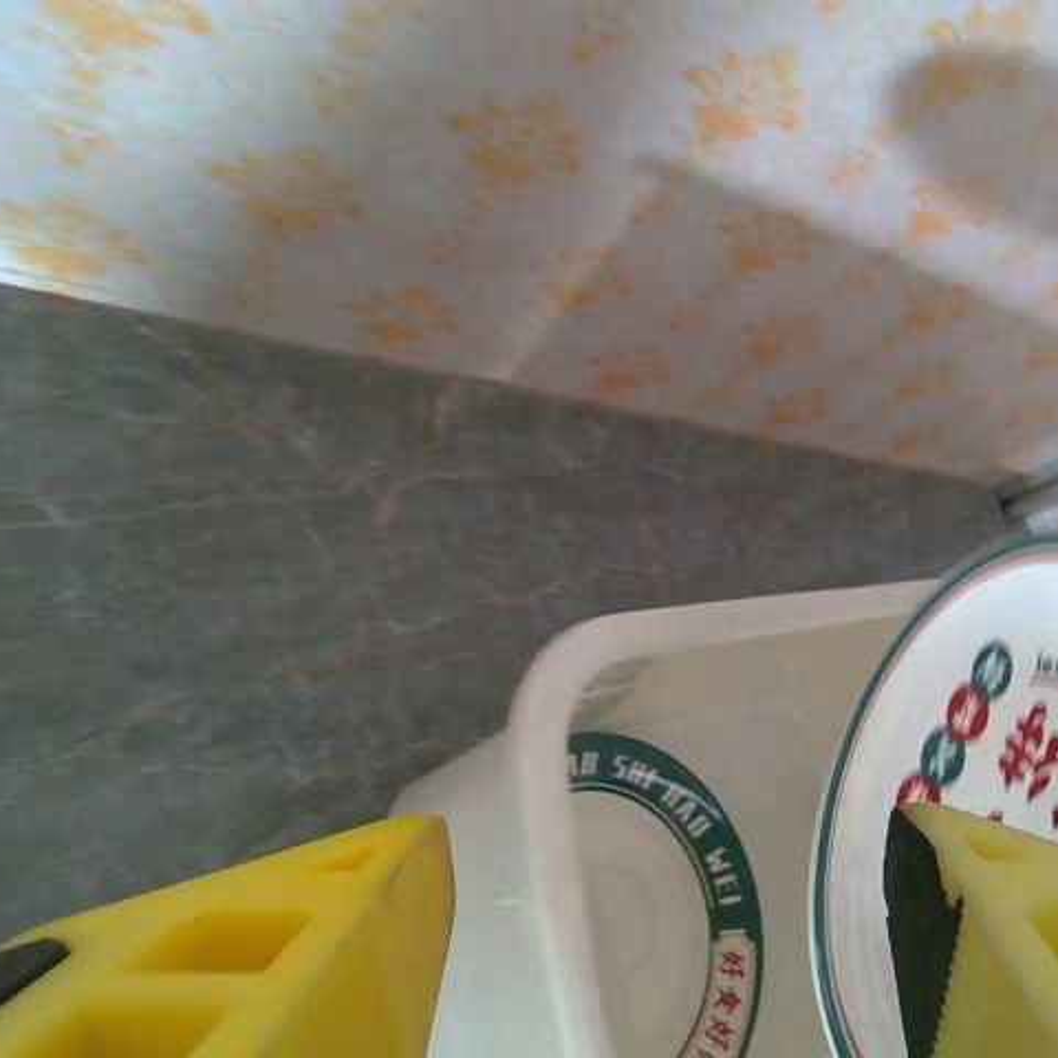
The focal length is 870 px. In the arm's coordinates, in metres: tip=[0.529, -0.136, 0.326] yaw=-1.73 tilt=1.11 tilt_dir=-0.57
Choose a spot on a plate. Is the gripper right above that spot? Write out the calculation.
Plate: pixel (1054, 699)
Spot straight below the gripper: (138, 964)
Offset right in the image ≈ 0.189 m
Offset up in the image ≈ 0.069 m
Image right, in the arm's axes = (cos(yaw), sin(yaw)) = (cos(-1.73), sin(-1.73)) = (-0.159, -0.987)
Image up, in the arm's axes = (-sin(yaw), cos(yaw)) = (0.987, -0.159)
Move = offset right × image right + offset up × image up = 0.189 × (-0.159, -0.987) + 0.069 × (0.987, -0.159) = (0.038, -0.198) m
New position = tip + move = (0.529, -0.136) + (0.038, -0.198) = (0.567, -0.334) m
Length of the move = √(0.038² + (-0.198)²) = 0.202 m
Lined up (within 0.02 m)? 0.202 ≥ 0.02, so no
